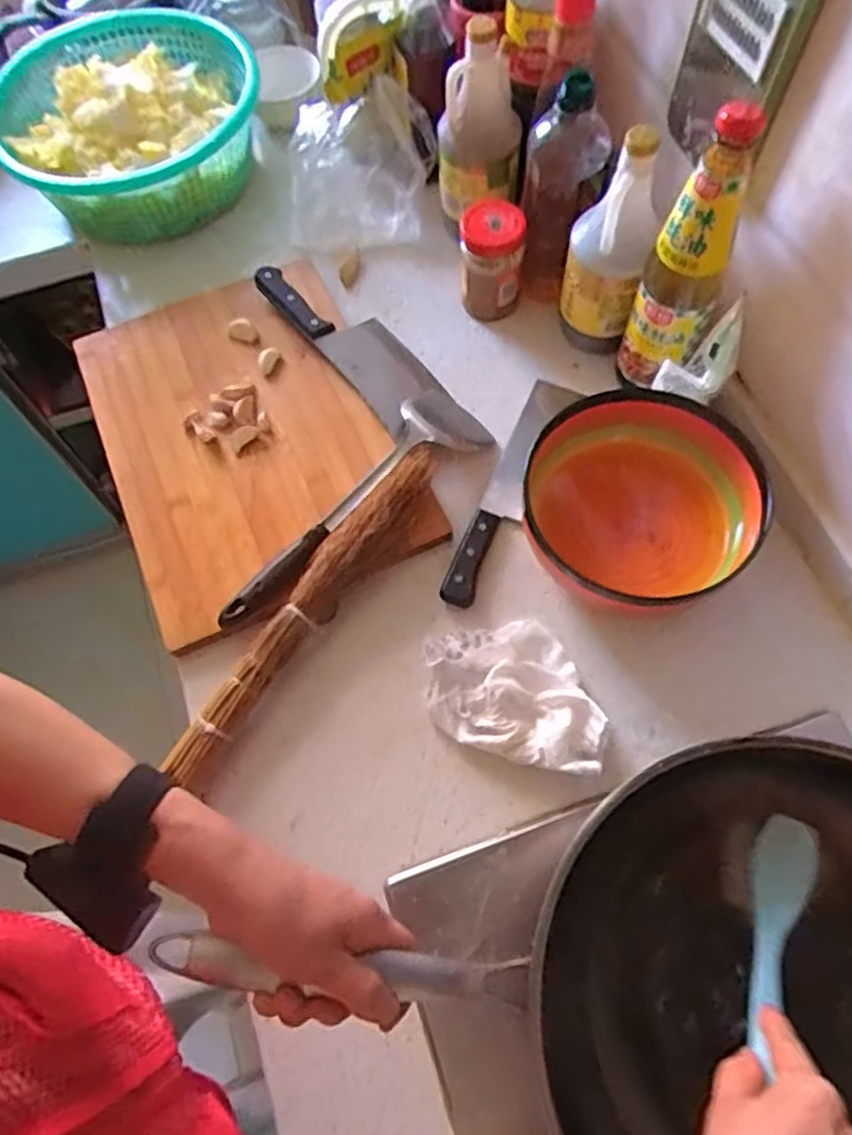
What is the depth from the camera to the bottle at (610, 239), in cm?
67.5
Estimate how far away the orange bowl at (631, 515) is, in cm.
63.7
